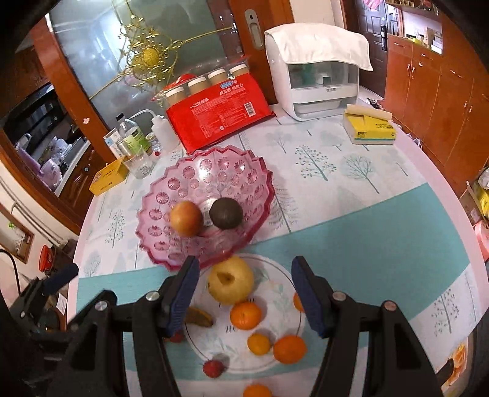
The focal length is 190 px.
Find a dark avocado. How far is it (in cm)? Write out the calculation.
Location: (226, 211)
Edge pixels: (218, 198), (234, 228)
Size in pixels = sqrt((234 - 218)**2 + (228 - 198)**2) = 34 px
Physical size ~ 5.6 cm
Depth = focal length * physical size / size in pixels = 190 * 5.6 / 34 = 31.3 cm
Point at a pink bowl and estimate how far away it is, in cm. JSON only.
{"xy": [213, 174], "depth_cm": 41.1}
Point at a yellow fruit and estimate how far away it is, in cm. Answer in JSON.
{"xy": [231, 280], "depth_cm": 24.3}
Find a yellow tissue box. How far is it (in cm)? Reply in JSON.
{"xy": [112, 174], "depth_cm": 53.4}
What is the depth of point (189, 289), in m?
0.091
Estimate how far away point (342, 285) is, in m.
0.245
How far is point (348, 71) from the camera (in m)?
0.366
